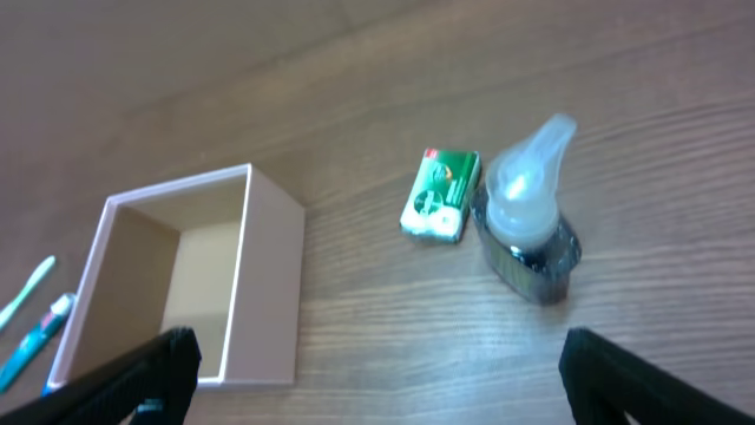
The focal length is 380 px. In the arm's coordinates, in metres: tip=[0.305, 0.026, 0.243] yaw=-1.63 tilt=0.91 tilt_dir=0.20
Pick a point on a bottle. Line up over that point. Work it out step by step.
Bottle: pixel (527, 224)
Spot straight below the gripper: (474, 380)
Gap right in the image ≈ 0.050 m
Gap up in the image ≈ 0.078 m
Image right, in the arm's axes = (cos(yaw), sin(yaw)) = (cos(-1.63), sin(-1.63)) = (-0.059, -0.998)
Image up, in the arm's axes = (-sin(yaw), cos(yaw)) = (0.998, -0.059)
Move = gap right × image right + gap up × image up = 0.050 × (-0.059, -0.998) + 0.078 × (0.998, -0.059) = (0.075, -0.055) m
New position = tip + move = (0.305, 0.026) + (0.075, -0.055) = (0.380, -0.029) m
Length of the move = √(0.075² + (-0.055)²) = 0.093 m
Lined up before moving (within 0.02 m)? 0.093 ≥ 0.02, so no
